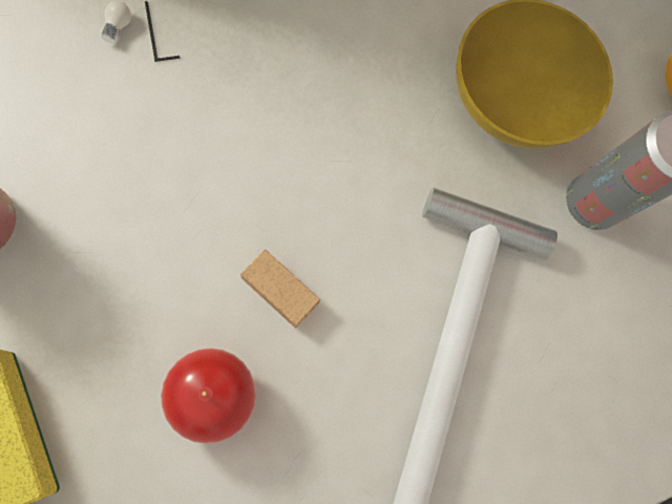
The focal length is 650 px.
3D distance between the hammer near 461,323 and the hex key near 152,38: 36.1 cm
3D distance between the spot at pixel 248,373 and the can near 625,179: 31.3 cm
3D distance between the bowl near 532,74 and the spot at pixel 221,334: 36.6 cm
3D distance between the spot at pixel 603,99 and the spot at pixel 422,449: 32.8 cm
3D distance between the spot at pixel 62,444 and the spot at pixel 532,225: 40.8 cm
